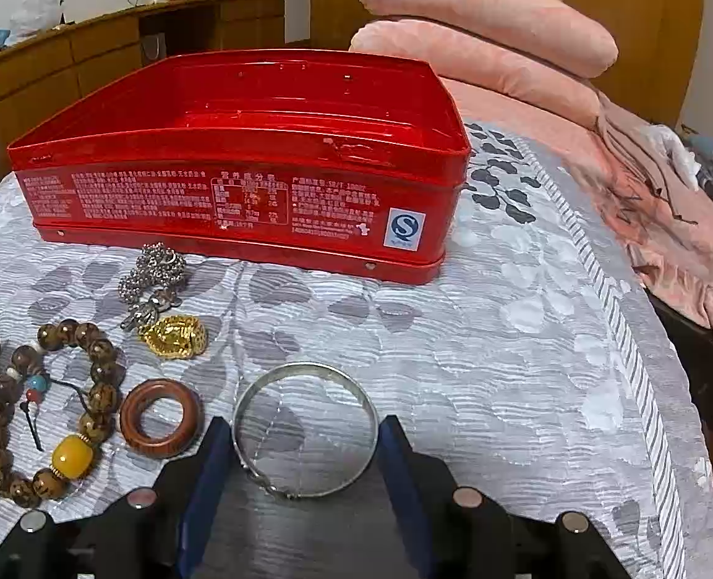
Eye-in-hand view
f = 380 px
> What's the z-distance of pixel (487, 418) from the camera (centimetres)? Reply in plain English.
The estimated depth of pixel (487, 418) from the camera is 13.0 centimetres.
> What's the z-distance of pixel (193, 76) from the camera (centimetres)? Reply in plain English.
The estimated depth of pixel (193, 76) from the camera is 30.9 centimetres.
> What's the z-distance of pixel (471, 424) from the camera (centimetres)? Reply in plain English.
The estimated depth of pixel (471, 424) from the camera is 12.7 centimetres.
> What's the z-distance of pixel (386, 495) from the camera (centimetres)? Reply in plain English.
The estimated depth of pixel (386, 495) from the camera is 10.6 centimetres.
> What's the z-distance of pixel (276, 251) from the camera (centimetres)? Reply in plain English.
The estimated depth of pixel (276, 251) from the camera is 17.1 centimetres.
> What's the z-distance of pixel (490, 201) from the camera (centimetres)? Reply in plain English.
The estimated depth of pixel (490, 201) from the camera is 24.7 centimetres.
